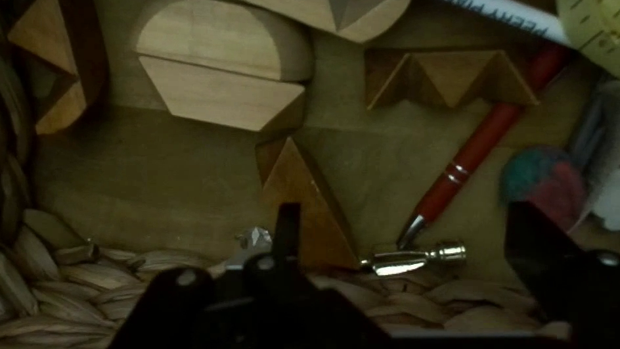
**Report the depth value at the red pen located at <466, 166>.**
19.8 centimetres

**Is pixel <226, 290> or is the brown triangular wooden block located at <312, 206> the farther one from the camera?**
The brown triangular wooden block located at <312, 206>

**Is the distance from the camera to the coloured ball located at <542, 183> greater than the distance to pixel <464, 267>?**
No

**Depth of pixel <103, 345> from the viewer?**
18.5 centimetres

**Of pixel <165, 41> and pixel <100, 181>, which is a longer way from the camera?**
Pixel <100, 181>

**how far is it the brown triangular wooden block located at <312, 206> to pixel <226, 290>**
8.3 centimetres

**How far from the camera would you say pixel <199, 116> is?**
18.7 centimetres

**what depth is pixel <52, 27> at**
17.7 centimetres

